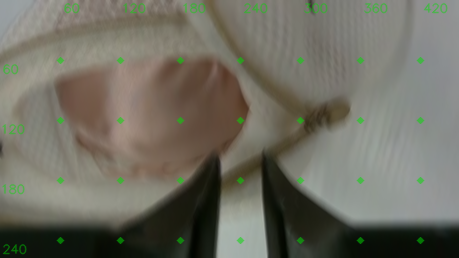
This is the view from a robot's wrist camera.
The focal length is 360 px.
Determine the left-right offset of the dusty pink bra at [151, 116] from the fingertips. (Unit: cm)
Left 4.3 centimetres.

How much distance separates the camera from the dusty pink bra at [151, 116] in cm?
Around 17.1 centimetres.

